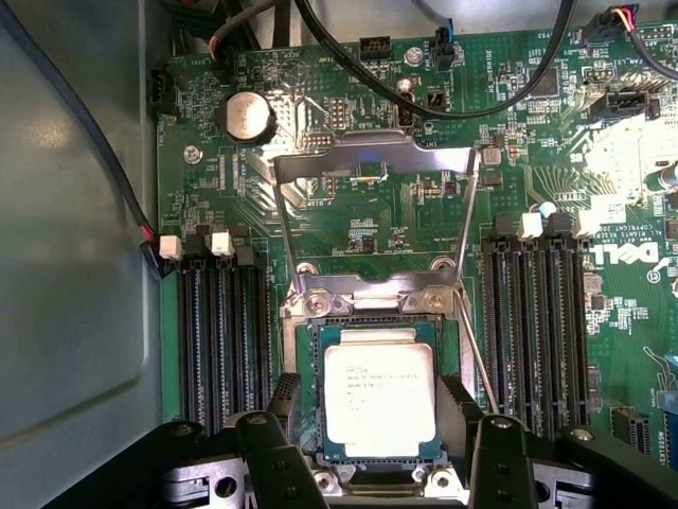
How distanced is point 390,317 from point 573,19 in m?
0.155

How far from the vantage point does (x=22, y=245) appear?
11.0 centimetres

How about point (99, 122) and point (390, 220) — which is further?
point (390, 220)

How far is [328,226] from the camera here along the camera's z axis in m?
0.173

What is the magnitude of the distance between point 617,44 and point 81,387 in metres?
0.236

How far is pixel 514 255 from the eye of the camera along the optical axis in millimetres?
163

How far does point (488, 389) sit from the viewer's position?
0.151m

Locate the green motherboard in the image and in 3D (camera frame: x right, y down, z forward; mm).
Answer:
[359,229], at (9, -12, 172)

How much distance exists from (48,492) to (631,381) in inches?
8.05

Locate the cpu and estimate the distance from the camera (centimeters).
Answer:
(378, 392), 16.1 centimeters

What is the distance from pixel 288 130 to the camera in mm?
176

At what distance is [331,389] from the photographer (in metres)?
0.162

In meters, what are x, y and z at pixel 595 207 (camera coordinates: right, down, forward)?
(0.104, -0.021, 0.166)

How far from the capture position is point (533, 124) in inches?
6.66

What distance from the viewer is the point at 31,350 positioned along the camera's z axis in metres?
0.112

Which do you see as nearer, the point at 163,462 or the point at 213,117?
the point at 163,462

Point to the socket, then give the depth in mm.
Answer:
(301, 310), 169 mm

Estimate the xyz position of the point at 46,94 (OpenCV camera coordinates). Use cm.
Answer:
(-8.5, -4.8, 12.0)

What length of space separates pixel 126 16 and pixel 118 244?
0.091 m

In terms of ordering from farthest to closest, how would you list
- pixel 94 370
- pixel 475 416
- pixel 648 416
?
pixel 648 416, pixel 94 370, pixel 475 416
